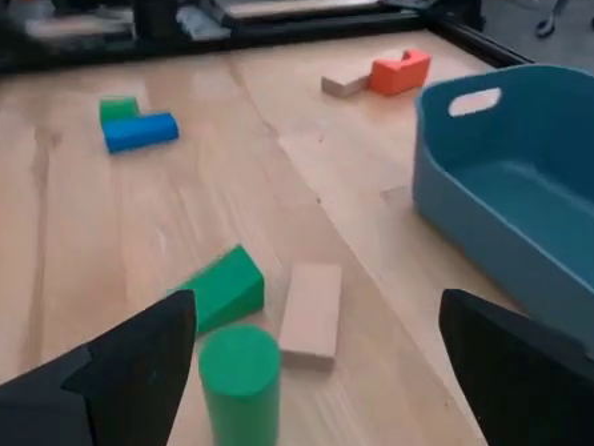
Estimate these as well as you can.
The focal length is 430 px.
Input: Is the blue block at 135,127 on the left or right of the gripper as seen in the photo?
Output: Left
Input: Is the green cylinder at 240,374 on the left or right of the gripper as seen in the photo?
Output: Left
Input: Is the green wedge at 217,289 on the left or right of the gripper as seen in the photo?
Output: Left
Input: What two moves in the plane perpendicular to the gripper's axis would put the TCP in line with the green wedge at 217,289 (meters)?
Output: 0.041m to the left, 0.054m down
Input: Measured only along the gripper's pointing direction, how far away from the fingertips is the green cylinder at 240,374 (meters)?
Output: 0.026m
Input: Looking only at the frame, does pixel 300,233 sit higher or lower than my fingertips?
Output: Higher
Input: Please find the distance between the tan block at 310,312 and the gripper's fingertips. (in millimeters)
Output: 117mm
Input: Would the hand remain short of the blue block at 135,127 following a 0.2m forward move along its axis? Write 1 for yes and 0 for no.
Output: 1
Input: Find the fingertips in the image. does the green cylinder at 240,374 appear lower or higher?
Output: Lower
